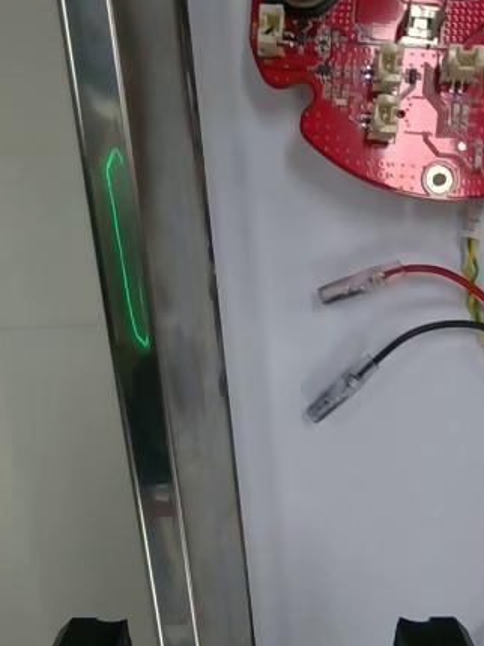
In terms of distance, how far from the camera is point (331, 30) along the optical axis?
134 mm

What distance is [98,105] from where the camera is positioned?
4.85 inches

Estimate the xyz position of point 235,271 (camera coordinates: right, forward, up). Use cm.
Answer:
(-0.2, 15.6, 1.3)

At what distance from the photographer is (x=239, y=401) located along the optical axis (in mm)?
163

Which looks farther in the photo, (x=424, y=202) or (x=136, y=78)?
(x=424, y=202)

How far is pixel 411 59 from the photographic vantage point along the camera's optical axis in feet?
0.433

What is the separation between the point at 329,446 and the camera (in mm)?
164

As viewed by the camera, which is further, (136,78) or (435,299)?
(435,299)

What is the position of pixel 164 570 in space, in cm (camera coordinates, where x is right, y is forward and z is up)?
(-1.9, 14.4, -6.1)

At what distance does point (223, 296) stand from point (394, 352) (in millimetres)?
48

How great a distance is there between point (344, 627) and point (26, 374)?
121 millimetres

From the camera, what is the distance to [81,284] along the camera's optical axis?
164 mm

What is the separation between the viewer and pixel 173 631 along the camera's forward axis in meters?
0.147

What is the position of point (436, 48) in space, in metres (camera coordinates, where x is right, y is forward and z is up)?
(0.043, 0.132, 0.061)

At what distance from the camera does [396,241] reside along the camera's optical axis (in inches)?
5.97

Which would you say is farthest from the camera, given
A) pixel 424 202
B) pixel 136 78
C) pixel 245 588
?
pixel 245 588

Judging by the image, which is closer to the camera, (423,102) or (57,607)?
(423,102)

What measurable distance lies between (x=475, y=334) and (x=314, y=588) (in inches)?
3.47

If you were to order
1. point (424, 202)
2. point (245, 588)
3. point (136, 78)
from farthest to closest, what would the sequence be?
point (245, 588), point (424, 202), point (136, 78)

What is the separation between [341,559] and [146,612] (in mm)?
65

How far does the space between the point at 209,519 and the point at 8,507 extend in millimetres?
69

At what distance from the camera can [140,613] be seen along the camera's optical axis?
0.184 metres

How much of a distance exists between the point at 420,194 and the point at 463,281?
0.094 ft
